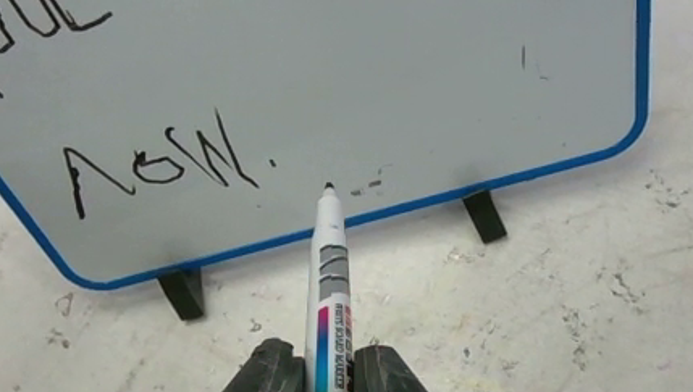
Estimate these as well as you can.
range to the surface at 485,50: 29.7 cm
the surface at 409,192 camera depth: 34.4 cm
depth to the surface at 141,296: 38.0 cm
